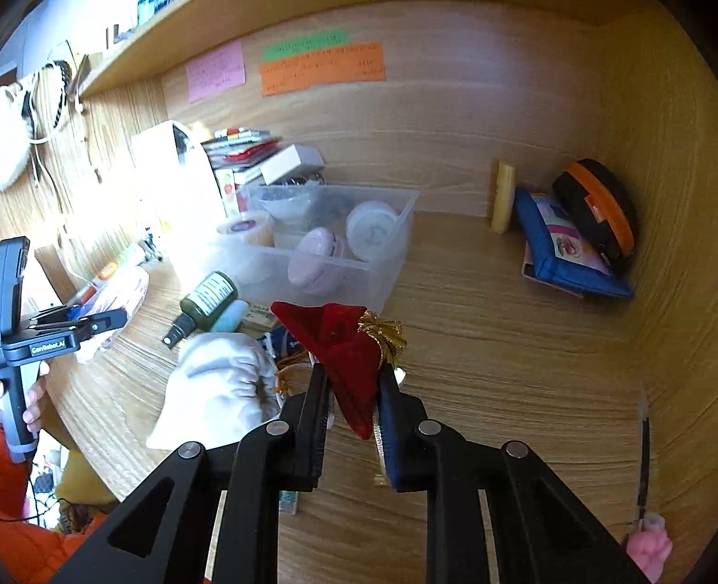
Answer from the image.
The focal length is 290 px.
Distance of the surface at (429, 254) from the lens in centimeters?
about 33.6 cm
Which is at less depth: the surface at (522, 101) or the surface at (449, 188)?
the surface at (522, 101)
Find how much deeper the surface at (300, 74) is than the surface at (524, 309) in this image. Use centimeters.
about 9.9 cm
